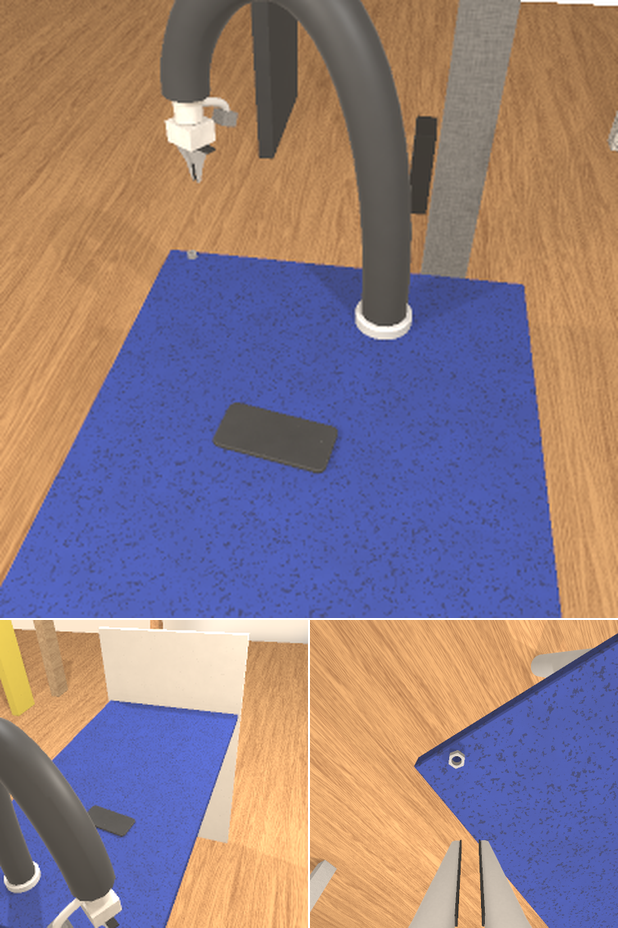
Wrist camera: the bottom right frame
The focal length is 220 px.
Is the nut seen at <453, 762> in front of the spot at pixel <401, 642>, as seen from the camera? Yes.
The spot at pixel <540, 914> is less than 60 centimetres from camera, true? Yes.
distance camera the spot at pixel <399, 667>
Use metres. Around 0.954 metres.
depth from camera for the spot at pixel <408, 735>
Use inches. Around 43.1 inches.
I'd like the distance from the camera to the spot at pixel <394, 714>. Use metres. Around 1.047 metres.
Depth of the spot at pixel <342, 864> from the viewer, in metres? Around 1.487 metres.
